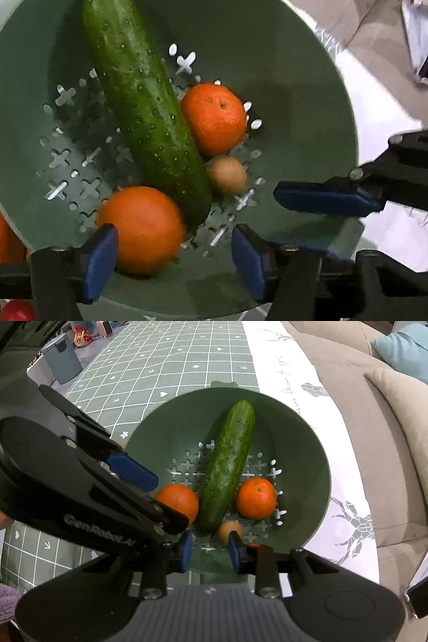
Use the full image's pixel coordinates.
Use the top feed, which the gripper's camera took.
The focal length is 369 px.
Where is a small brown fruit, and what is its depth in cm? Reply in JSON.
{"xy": [226, 174], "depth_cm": 22.3}
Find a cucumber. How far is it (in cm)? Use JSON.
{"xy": [143, 107], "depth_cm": 19.2}
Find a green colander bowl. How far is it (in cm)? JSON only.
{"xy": [271, 23], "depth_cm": 21.8}
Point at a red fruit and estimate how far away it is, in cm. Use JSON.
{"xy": [20, 318], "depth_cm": 16.3}
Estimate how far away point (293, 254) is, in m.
0.10
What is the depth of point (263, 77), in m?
0.24
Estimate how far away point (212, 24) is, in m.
0.24
